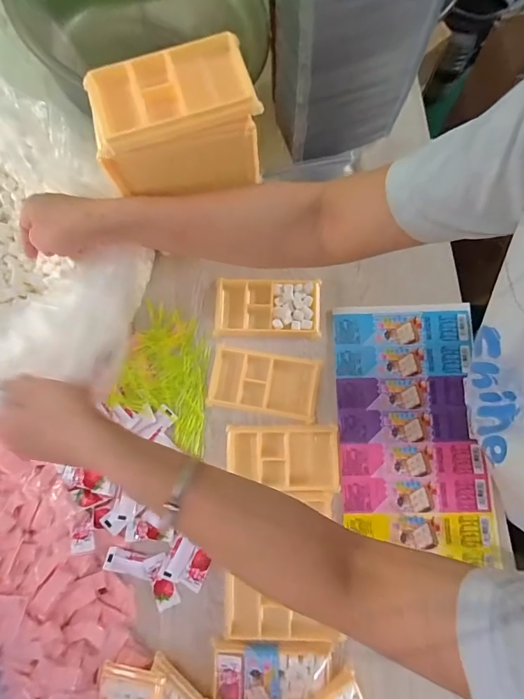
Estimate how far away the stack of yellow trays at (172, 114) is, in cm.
34.3
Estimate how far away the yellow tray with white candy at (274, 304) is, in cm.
48.9
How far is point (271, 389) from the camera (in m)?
0.46
